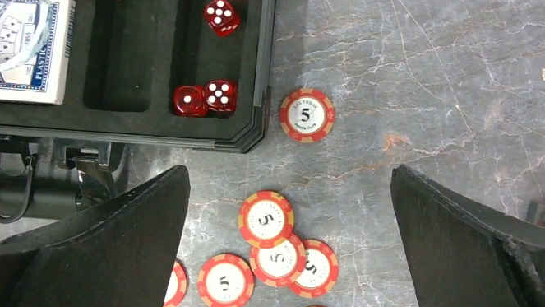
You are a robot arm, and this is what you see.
**L/R offset to the red-white chip near (x=316, y=282) from the tips? (Unit: inches)**
0.7 right

**Fingertips to the red-and-white chip near (x=226, y=276), what's the distance? (Unit: inches)**
5.4

**Closer to the TCP: the blue-backed card deck near (x=32, y=83) or the top chip near (x=267, y=217)?**
top chip

**what is distance of the red-white chip near (x=316, y=282) to the camera
(Unit: inches)**
9.7

